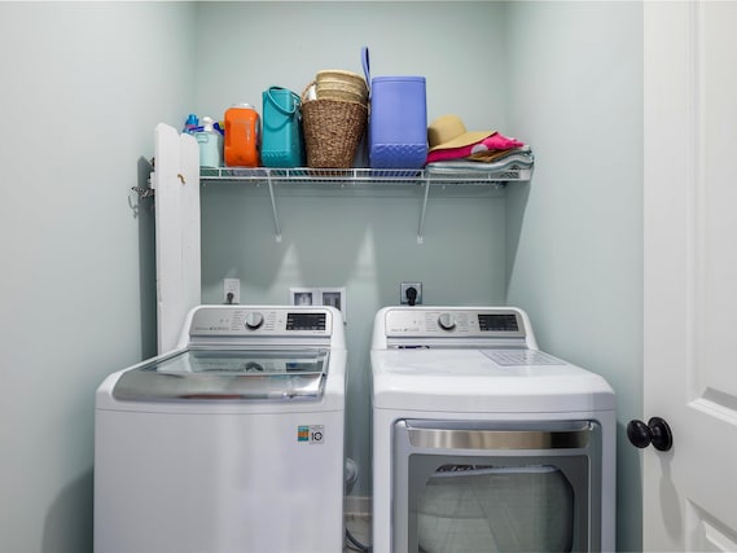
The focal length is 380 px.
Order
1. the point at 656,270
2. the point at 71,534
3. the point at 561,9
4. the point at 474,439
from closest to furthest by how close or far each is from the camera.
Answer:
1. the point at 656,270
2. the point at 474,439
3. the point at 71,534
4. the point at 561,9

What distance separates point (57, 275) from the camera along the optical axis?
1066 millimetres

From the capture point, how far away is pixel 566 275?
1.37 meters

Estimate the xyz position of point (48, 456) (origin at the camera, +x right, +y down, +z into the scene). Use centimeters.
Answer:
(-88, 49, 104)

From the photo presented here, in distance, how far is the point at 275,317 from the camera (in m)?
1.58

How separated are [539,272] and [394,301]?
2.32 ft

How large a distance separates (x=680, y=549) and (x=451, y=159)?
138 cm

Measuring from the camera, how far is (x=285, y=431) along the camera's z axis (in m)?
0.98

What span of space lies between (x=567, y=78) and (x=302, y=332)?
4.44 ft

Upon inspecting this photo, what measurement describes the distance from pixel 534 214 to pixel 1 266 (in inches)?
69.1

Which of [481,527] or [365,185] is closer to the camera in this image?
[481,527]

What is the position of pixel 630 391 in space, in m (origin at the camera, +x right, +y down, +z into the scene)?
(0.69, 0.31, 1.03)

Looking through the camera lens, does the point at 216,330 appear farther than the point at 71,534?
Yes

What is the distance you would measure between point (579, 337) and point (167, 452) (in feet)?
4.20

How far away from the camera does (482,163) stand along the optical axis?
1.62 m

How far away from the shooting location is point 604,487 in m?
0.97

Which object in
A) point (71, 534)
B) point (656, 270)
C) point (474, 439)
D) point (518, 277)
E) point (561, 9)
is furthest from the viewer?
point (518, 277)

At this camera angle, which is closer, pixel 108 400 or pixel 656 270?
pixel 656 270

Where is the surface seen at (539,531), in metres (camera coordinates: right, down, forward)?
(0.45, 0.67, 1.01)

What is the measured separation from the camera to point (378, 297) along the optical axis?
6.47 feet

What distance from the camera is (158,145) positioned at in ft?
4.27

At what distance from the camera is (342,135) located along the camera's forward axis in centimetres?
156

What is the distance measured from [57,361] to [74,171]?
1.82 feet
